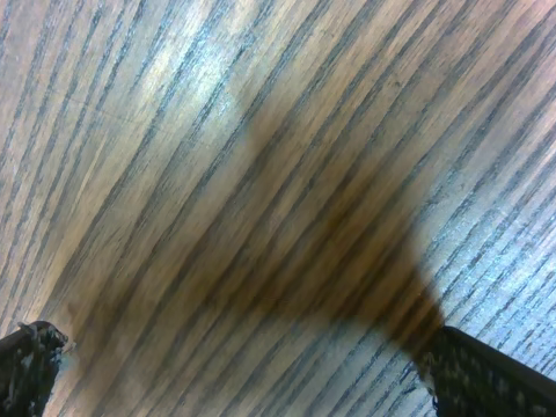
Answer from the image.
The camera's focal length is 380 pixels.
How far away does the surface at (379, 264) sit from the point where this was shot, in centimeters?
9.6 centimeters
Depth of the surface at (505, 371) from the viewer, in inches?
2.9 inches
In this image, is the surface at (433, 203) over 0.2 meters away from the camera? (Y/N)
N
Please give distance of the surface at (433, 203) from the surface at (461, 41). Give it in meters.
0.036 meters
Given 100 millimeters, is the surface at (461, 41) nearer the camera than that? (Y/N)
Y
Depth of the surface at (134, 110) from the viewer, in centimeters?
8.9 centimeters
